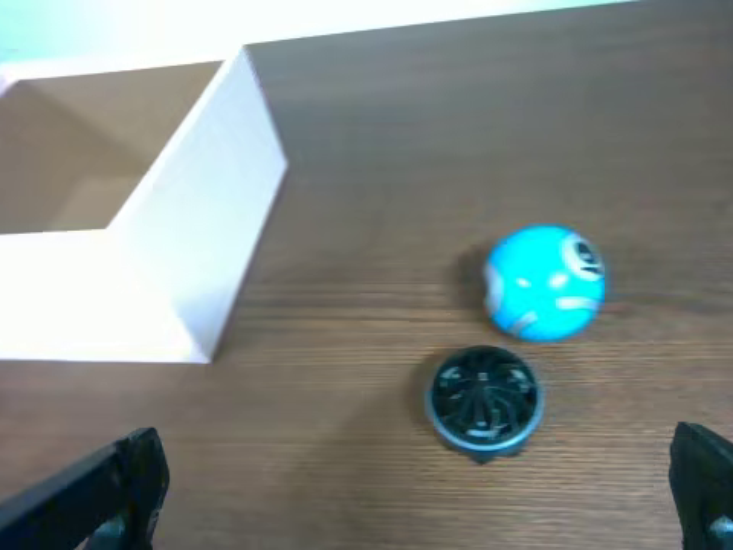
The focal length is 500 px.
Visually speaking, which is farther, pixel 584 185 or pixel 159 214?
pixel 584 185

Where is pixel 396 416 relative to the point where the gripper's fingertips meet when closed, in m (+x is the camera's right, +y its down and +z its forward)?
(0.008, 0.038, 0.158)

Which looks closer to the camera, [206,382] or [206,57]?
[206,382]

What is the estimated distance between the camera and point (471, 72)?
473 millimetres

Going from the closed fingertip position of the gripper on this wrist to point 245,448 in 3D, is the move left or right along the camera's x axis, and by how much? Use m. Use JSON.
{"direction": "left", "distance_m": 0.068}

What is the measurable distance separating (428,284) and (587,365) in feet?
0.339

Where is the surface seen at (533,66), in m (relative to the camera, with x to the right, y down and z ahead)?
(0.161, -0.200, 0.462)

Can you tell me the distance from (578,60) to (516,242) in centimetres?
31.1

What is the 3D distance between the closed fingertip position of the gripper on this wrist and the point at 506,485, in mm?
150

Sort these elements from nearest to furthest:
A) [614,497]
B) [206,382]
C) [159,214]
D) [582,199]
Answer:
[614,497] < [159,214] < [206,382] < [582,199]

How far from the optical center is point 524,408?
8.55 inches

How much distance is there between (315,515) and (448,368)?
0.090 meters

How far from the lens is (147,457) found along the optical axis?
0.094 m

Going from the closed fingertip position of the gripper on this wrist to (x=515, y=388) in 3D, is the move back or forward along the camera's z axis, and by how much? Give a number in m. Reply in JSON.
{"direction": "forward", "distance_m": 0.128}

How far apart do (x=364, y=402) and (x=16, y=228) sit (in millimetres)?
298

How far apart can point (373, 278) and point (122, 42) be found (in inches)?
20.48

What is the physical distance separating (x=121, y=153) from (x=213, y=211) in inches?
6.93

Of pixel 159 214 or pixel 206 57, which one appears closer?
pixel 159 214

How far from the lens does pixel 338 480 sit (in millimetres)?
236

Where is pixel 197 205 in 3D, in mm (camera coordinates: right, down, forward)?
(-94, -39, 285)

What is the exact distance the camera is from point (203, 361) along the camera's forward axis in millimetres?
297

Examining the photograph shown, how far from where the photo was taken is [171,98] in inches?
14.81

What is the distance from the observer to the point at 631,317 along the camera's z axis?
0.264m

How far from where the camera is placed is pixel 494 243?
1.044 ft

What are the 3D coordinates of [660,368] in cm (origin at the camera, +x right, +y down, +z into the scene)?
(15.0, 4.8, 24.0)

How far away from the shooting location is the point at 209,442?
26.3cm

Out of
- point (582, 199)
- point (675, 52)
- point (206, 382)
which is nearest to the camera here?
point (206, 382)
